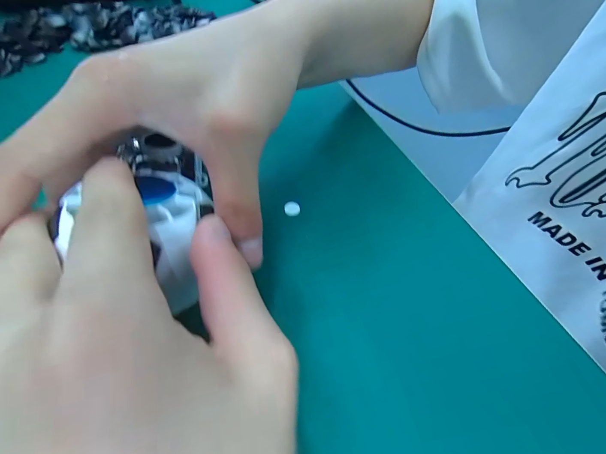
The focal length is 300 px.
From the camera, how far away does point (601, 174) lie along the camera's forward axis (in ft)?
0.576

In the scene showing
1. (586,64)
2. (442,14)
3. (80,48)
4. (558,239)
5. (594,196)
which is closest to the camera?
(586,64)

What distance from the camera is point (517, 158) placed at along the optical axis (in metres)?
0.204

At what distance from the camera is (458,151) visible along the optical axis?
1.425 feet

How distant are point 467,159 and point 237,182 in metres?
0.424

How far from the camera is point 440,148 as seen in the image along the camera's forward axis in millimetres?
441

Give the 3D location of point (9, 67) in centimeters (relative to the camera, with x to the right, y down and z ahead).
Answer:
(-26.8, -14.6, 27.0)

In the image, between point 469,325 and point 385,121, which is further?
point 385,121

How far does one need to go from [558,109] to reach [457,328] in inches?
5.64

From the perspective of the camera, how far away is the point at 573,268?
211 millimetres

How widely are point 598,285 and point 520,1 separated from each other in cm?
19.7

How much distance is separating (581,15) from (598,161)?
91 mm

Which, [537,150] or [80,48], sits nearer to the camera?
[537,150]

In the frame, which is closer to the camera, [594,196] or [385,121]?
[594,196]

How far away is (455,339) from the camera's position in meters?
0.168

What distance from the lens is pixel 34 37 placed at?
0.960 ft

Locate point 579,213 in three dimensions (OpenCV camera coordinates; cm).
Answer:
(18.1, -0.9, 19.4)

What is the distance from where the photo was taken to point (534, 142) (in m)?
0.191

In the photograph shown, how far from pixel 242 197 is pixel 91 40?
0.331 metres

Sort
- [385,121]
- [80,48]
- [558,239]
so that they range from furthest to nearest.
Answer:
[385,121] > [80,48] > [558,239]

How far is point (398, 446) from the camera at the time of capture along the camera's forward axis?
5.42 inches

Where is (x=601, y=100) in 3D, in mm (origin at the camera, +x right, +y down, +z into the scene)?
(159, -68, 158)

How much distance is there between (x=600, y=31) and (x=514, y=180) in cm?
8.8
